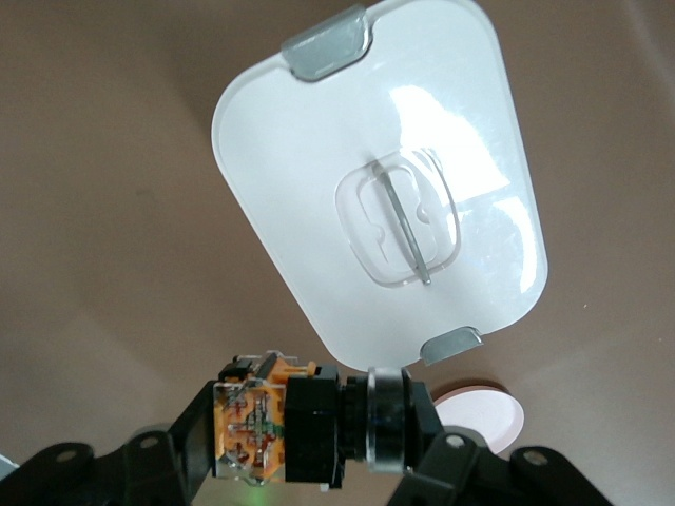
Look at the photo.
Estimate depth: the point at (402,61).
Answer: Around 302 millimeters.
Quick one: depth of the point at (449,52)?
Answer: Around 302 millimeters.
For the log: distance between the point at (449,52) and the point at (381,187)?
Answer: Around 113 millimeters.
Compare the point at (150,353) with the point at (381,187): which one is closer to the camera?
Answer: The point at (381,187).
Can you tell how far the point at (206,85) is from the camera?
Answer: Around 442 millimeters.
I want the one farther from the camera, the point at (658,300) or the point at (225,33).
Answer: The point at (658,300).
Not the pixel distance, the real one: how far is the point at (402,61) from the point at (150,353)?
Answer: Around 522 millimeters.
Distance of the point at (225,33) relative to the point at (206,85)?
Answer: Around 57 millimeters.
